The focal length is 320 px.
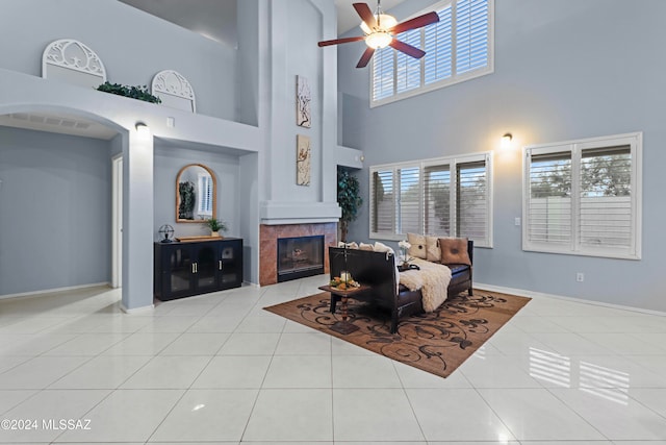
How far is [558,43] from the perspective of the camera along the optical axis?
15.7 ft

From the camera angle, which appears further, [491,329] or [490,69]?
[490,69]

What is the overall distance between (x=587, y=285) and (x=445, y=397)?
3.72 metres

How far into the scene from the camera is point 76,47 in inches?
169

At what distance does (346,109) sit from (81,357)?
686 centimetres

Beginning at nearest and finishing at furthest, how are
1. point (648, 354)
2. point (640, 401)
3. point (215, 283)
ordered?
point (640, 401), point (648, 354), point (215, 283)

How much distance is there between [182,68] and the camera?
5301 millimetres

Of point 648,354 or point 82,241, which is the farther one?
point 82,241

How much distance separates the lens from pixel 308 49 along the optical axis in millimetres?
6137

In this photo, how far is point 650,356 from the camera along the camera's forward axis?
9.52ft

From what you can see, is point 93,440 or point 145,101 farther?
point 145,101

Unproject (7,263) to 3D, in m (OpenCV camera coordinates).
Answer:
(-4.88, 0.61, 4.74)

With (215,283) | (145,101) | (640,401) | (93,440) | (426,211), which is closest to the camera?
(93,440)

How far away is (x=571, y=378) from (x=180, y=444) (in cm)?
287

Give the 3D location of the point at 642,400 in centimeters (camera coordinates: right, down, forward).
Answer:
(218, 125, 222)

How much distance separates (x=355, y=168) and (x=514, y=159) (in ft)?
10.8

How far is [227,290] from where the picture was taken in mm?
5305

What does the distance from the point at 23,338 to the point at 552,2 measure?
8163 mm

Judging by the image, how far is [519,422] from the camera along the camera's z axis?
6.55ft

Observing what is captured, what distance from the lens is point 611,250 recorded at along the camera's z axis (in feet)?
14.4

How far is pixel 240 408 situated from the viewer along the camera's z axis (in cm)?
214

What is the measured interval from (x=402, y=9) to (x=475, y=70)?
7.90 ft

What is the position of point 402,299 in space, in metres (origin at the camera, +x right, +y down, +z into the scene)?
(0.79, 0.88, 3.59)
